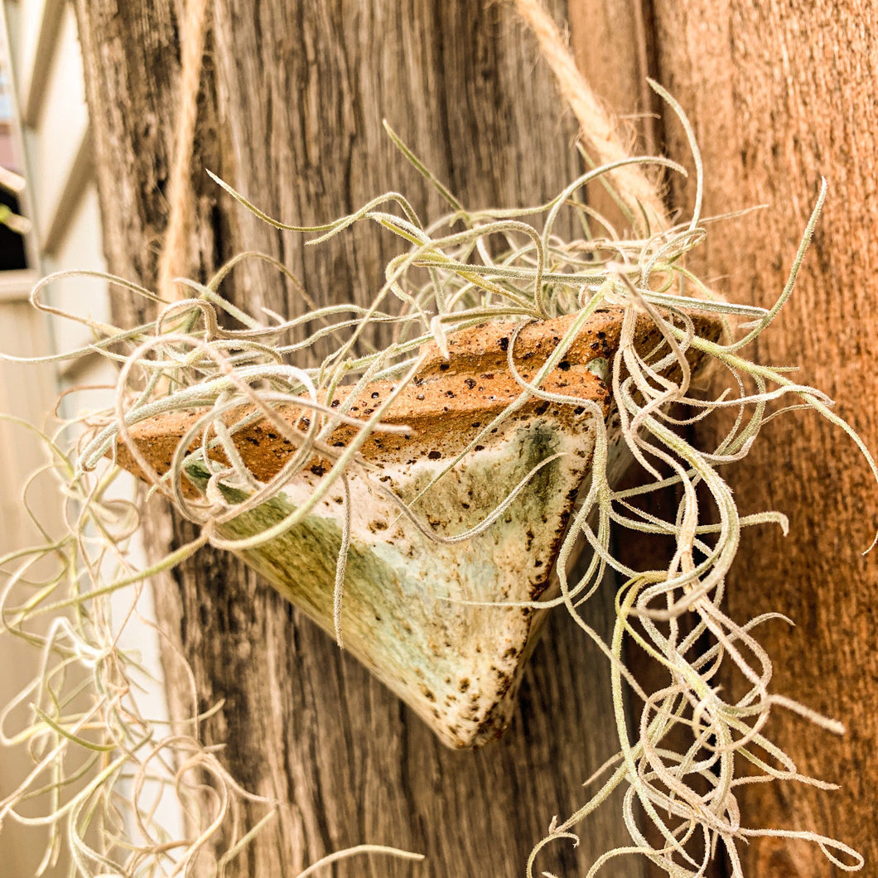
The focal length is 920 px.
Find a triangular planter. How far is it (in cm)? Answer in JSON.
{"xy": [412, 564], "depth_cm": 16.4}
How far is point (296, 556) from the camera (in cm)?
17.2
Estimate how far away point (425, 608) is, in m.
0.167
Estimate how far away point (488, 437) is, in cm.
15.1
